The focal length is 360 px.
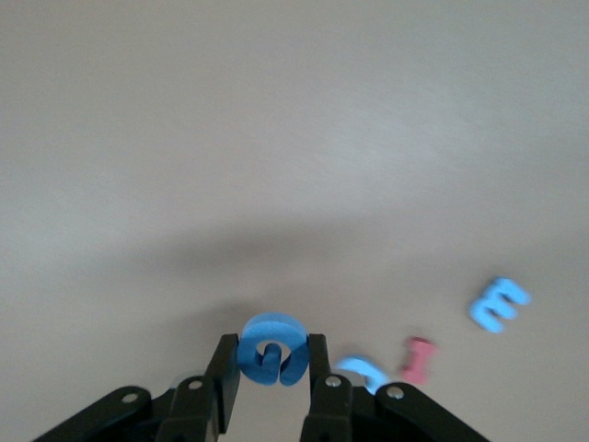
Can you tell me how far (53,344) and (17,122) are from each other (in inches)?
6.75

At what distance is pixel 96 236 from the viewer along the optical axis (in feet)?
0.874

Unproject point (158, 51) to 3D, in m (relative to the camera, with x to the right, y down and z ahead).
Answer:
(-0.098, -0.121, 0.250)

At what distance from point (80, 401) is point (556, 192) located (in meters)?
0.389

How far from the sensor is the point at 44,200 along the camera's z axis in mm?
266

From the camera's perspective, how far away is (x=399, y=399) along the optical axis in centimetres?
10.4

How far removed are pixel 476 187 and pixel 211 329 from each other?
0.218 metres

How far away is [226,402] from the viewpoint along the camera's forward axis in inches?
5.06

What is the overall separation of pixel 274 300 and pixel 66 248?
6.43 inches

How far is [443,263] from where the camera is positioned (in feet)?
0.830

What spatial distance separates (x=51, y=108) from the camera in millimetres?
259

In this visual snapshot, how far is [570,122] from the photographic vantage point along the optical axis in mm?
239

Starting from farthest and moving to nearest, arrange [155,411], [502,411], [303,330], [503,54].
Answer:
[502,411]
[503,54]
[303,330]
[155,411]

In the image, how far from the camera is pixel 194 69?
0.821 ft

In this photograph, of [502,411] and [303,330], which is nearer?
[303,330]

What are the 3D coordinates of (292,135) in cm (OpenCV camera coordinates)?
(-0.3, -6.1, 25.1)

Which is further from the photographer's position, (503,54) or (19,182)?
(19,182)
